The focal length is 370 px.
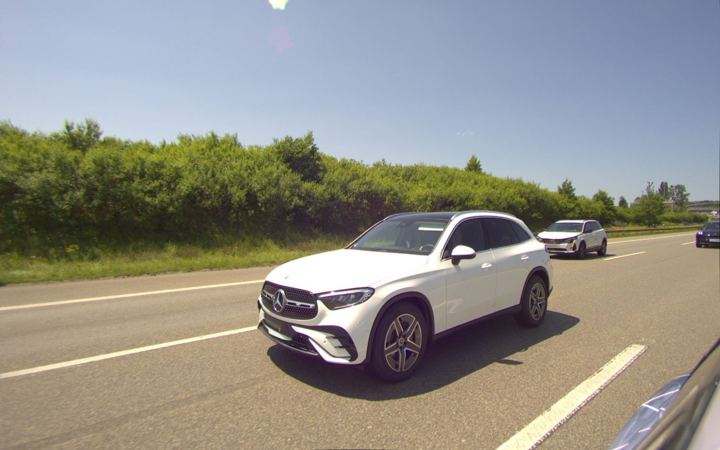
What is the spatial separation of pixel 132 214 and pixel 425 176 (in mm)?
28242

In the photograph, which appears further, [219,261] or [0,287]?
[219,261]

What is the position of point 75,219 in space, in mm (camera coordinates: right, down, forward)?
(-13059, -53, 17353)

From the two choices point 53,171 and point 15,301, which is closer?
point 15,301

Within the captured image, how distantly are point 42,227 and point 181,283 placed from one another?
39.3 feet

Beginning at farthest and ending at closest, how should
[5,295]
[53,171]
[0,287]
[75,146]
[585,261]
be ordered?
1. [75,146]
2. [53,171]
3. [585,261]
4. [0,287]
5. [5,295]

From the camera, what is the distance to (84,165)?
17.0m

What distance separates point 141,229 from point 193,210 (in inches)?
101

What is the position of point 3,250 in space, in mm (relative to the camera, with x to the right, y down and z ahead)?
(-12923, 1060, 13698)

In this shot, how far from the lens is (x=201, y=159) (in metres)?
22.9

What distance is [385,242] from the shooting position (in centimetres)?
554

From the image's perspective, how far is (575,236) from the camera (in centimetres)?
1572

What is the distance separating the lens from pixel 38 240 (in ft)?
49.1

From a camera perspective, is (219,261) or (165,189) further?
(165,189)

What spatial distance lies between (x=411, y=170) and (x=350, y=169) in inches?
506

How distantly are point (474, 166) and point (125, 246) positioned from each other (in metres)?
47.5

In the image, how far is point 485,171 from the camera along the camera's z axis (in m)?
53.3

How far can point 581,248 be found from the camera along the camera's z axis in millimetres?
15377

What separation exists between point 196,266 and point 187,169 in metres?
10.0

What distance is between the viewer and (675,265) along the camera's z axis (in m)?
12.8

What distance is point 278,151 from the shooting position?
2759 centimetres

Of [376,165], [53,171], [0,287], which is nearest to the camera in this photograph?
[0,287]

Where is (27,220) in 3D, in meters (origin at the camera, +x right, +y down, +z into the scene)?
(-12.98, -0.02, 14.73)
